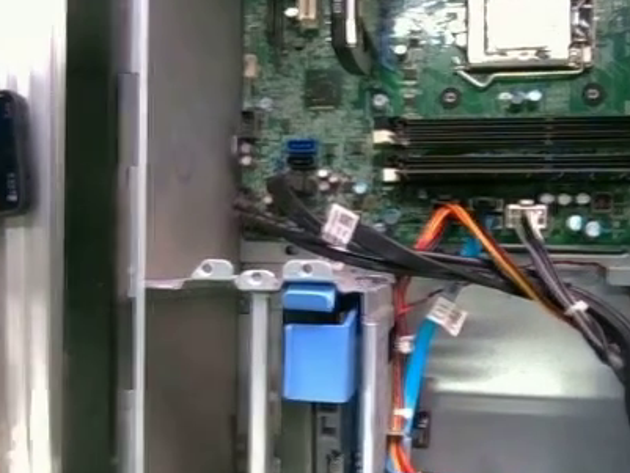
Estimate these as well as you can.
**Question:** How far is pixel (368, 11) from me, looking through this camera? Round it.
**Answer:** 12 inches or so.

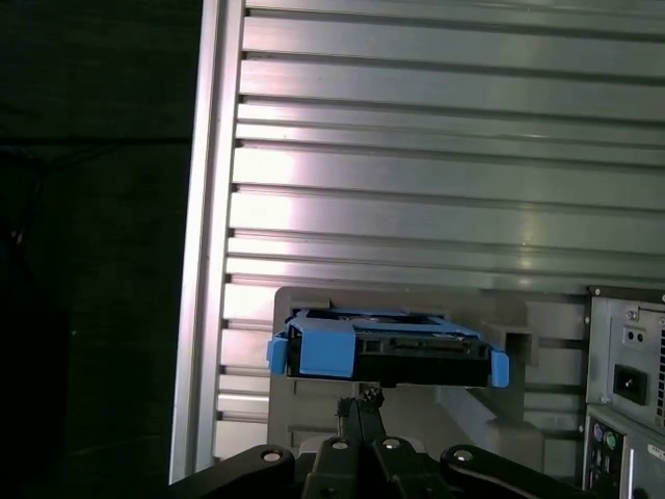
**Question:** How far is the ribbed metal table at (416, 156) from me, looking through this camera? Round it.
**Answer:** 14 inches or so.

